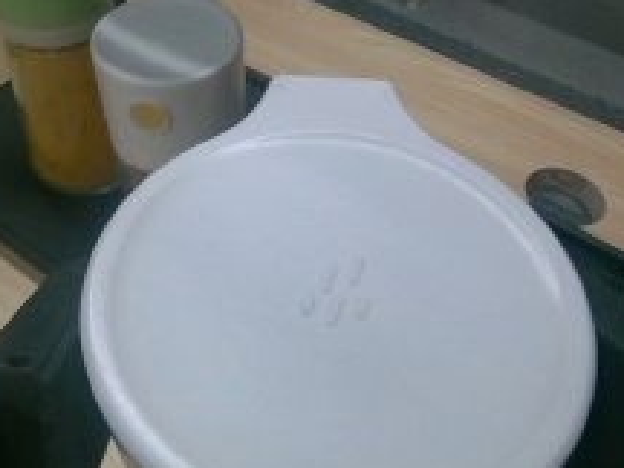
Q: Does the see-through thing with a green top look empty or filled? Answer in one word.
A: Filled
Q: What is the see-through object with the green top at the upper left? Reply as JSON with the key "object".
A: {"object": "jar"}
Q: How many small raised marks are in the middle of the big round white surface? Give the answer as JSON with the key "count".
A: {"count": 5}
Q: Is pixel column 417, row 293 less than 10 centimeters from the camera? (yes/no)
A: Yes.
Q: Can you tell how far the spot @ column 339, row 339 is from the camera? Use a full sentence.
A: Judging by eye, the spot @ column 339, row 339 is 7.5 centimeters from the camera.
